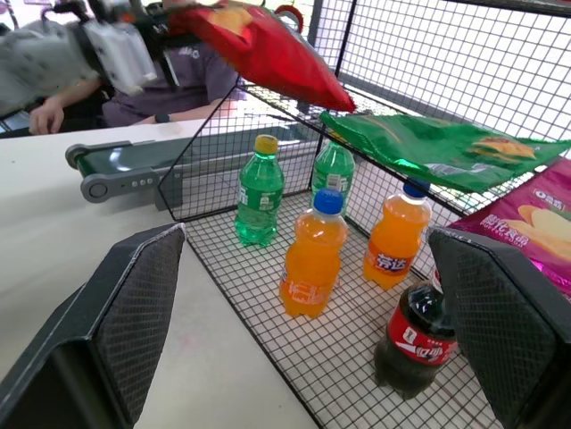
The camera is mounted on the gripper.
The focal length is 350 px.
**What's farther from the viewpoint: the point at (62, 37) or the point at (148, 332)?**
the point at (62, 37)

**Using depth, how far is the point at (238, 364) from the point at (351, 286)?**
181 mm

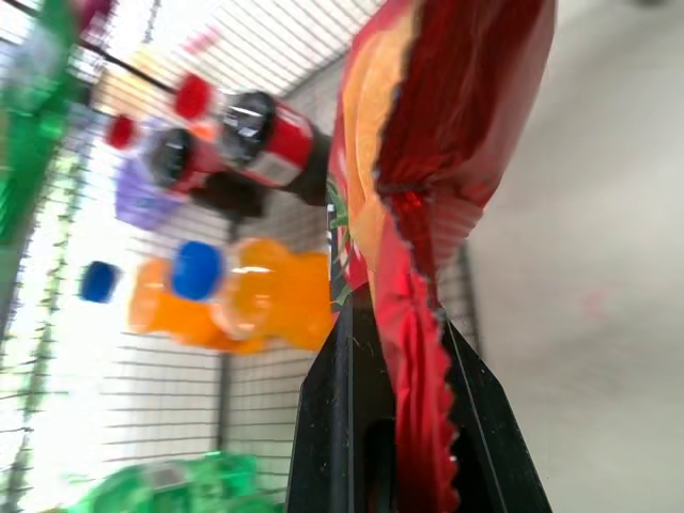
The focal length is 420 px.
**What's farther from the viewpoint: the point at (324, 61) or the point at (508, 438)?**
the point at (324, 61)

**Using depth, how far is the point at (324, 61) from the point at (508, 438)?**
435 mm

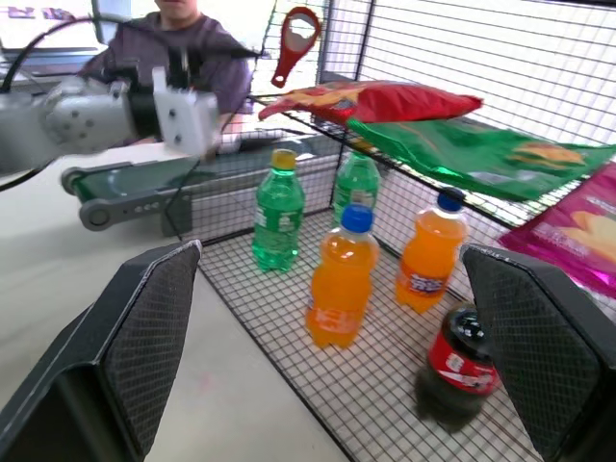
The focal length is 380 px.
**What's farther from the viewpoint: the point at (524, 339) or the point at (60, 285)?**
the point at (60, 285)

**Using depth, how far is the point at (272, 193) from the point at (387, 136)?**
185 mm

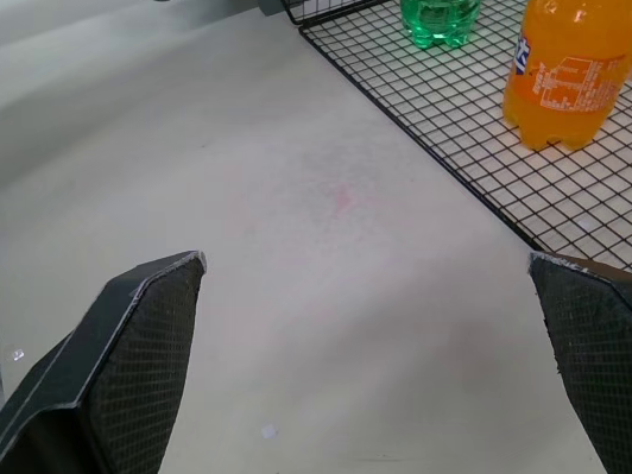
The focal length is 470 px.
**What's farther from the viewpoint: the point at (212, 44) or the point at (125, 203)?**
the point at (212, 44)

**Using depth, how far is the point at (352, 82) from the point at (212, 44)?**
132 mm

